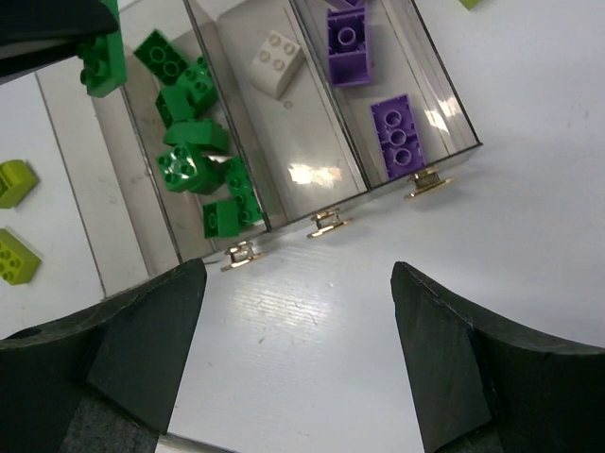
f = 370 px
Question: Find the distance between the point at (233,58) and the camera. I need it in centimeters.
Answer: Maybe 35.1 cm.

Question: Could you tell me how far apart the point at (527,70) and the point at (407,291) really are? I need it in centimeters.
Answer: I get 26.4 cm.

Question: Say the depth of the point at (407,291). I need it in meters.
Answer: I'd estimate 0.125 m.

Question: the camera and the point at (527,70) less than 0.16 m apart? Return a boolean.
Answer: False

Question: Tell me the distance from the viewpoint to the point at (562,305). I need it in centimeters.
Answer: Around 28.6 cm.

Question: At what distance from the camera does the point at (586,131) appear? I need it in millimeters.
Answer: Looks like 284 mm.

